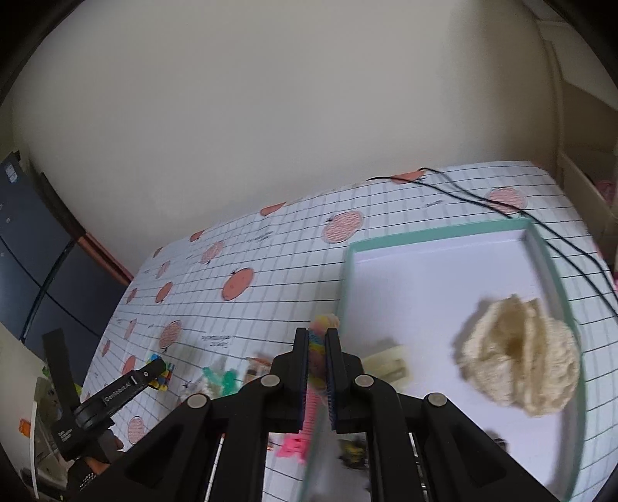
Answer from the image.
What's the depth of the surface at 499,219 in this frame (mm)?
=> 200 millimetres
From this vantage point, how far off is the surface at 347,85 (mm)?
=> 312 millimetres
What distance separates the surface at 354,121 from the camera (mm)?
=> 364 millimetres
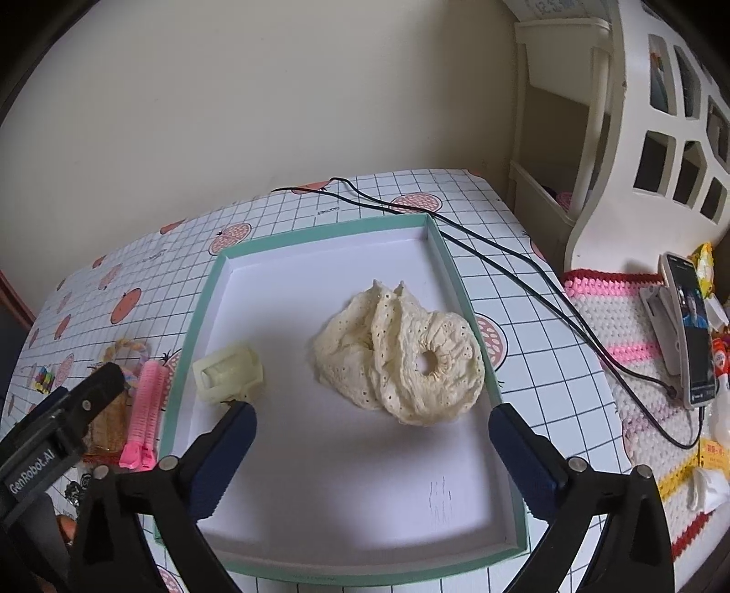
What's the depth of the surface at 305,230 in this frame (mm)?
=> 275 millimetres
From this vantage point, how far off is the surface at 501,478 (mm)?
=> 136 millimetres
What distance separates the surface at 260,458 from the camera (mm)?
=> 166 millimetres
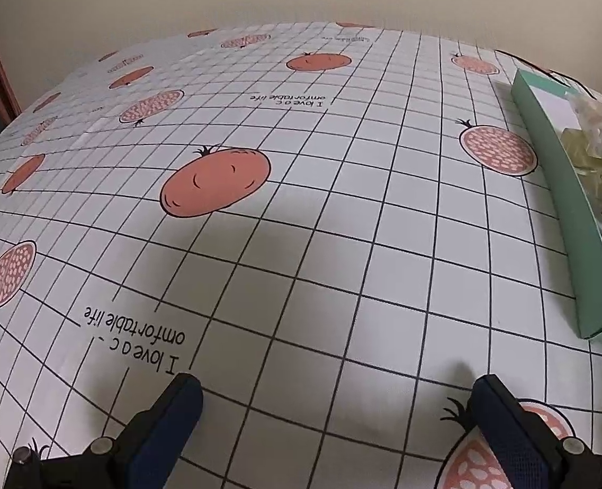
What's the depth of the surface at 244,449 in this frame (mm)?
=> 97 millimetres
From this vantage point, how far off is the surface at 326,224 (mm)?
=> 161 millimetres
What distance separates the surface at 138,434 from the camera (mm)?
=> 68 millimetres
